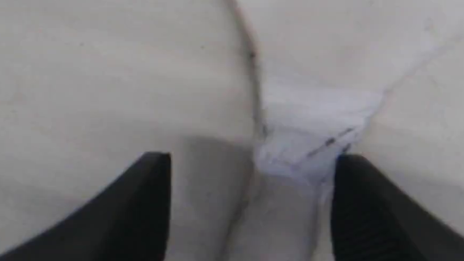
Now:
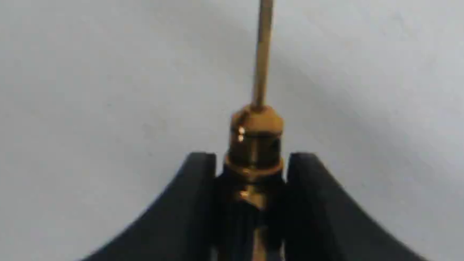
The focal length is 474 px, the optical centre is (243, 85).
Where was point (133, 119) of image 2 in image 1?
out of view
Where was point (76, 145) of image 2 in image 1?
out of view
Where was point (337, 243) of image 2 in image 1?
on the gripper
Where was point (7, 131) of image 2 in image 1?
out of view
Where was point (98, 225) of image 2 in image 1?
out of view
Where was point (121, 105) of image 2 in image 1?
out of view
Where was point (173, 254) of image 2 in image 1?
on the gripper
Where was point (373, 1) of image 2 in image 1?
out of view
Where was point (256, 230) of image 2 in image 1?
on the gripper
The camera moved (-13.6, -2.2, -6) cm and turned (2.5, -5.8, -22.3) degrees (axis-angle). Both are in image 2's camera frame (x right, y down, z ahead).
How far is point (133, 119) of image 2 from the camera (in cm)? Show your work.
In image 1: out of view, so can't triangulate
Depth by eye ~ 23.4 cm
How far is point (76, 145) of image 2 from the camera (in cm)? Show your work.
In image 1: out of view, so can't triangulate
Depth by eye ~ 24.2 cm
